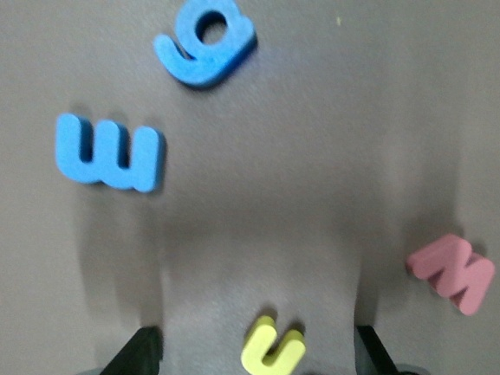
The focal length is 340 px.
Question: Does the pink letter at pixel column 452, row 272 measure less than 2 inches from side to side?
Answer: yep

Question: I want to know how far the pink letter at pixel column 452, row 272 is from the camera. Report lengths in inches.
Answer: 5.5

